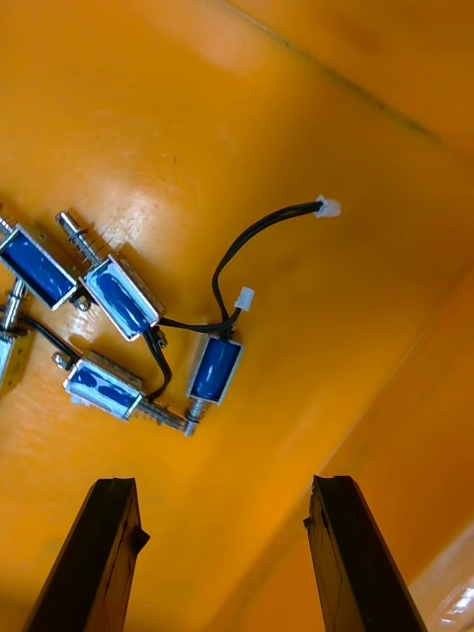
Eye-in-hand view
At what distance from the camera does point 282,542 appear in centimetres?
19.5
What depth does the camera see point 75,462 at in centimetres?
18.4
how much further back is point 225,46 compared to point 415,39
Give it in centimetres.
3.3
What distance separates point 415,39 from point 225,46 in centimetres?
6.3
What's the camera depth reading for point 226,244 in centimetres?
15.3
Depth of point 412,390 from the viewer in centimetres?
16.1
What's the depth to point 336,188 in centimetres?
14.8
